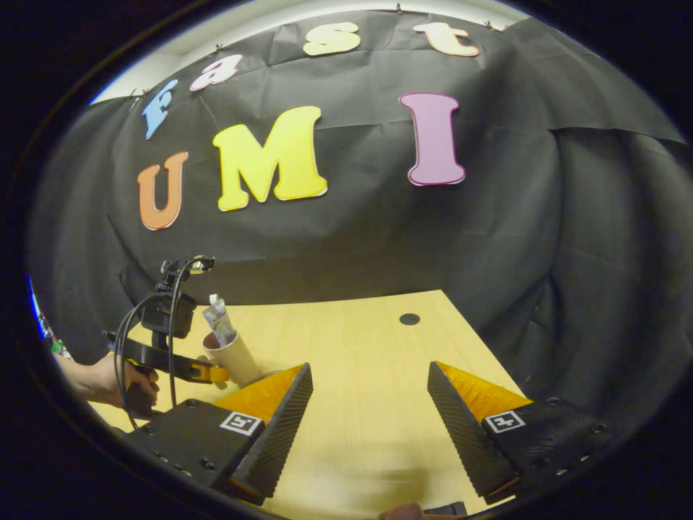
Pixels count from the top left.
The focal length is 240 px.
How much distance separates the camera from the spot at (260, 297)? A rough figure will do.
29 inches.
At what distance from the camera does the spot at (462, 338) appear? A rough figure will do.
17 inches.
What's the distance to the spot at (214, 287) from the camera position? A rough figure will do.
29 inches.
Depth-wise, which is further back, the spot at (564, 311) or the spot at (311, 412)?
The spot at (564, 311).
Guess how far the spot at (491, 115) is from the lens. A rough figure will do.
19 inches.
I'd like to know the distance between the spot at (491, 115) and the spot at (311, 412). A rough figure will do.
39 inches.
How far is the spot at (269, 205) from where the picture was taken? A rough figure will do.
25 inches.
